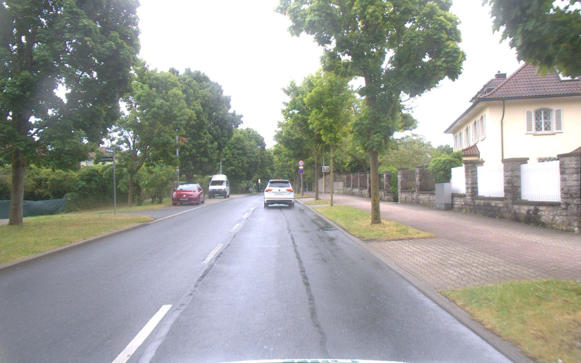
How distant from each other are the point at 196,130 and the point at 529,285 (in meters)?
42.6

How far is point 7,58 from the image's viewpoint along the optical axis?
15.1 meters

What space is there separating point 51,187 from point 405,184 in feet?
74.3

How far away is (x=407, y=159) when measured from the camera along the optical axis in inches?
1343

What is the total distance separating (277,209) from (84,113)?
1106 centimetres

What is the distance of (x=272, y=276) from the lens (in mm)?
7640

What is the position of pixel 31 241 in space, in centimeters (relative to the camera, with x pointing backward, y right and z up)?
(-1124, -608, -137)

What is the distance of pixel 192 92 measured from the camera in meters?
42.6

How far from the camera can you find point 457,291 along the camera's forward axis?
629cm

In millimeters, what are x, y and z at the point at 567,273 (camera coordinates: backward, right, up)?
(-6920, 3861, -1286)

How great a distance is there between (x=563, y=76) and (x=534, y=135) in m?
6.89

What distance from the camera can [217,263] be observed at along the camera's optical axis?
864 cm

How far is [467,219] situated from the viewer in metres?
15.5

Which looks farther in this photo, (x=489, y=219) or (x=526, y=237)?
(x=489, y=219)

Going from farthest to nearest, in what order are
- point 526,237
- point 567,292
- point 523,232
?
1. point 523,232
2. point 526,237
3. point 567,292

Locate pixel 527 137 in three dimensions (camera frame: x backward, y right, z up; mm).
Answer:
(-32435, 15411, 2603)

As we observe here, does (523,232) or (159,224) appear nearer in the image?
(523,232)

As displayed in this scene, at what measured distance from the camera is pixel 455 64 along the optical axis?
1319 cm

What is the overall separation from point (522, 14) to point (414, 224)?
409 inches

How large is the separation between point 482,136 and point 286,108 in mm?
14316

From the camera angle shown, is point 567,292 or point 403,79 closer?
point 567,292

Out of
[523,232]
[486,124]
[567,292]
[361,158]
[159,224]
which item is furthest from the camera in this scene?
[361,158]

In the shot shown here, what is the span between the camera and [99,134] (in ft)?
59.7
